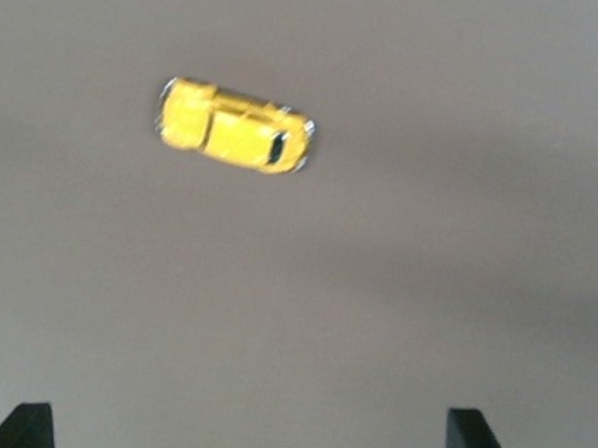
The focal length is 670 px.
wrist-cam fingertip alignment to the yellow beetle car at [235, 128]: Left 31 millimeters, then up 59 millimeters.
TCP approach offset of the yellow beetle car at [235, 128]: 309 millimeters.
